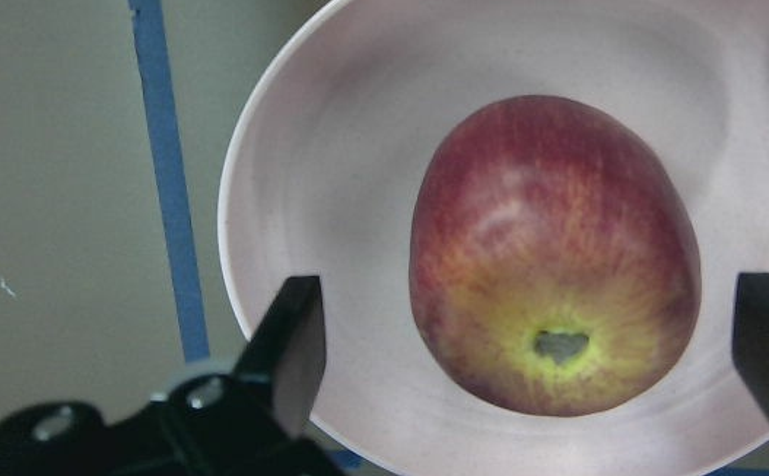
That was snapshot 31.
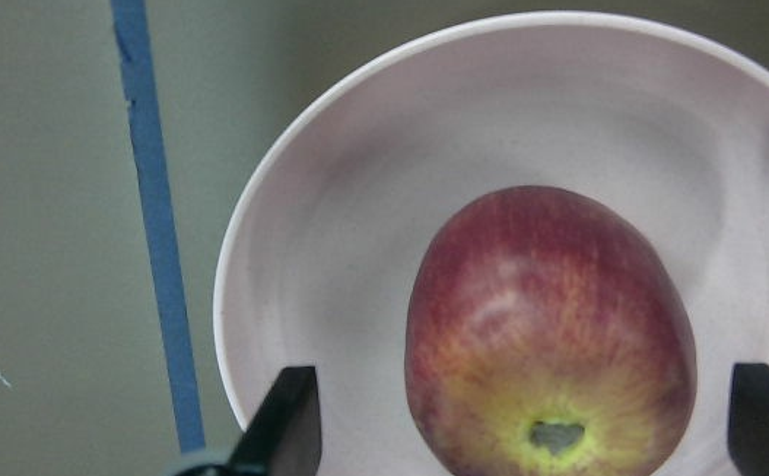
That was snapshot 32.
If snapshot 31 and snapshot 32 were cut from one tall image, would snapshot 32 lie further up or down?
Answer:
up
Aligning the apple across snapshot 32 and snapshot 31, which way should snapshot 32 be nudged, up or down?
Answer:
up
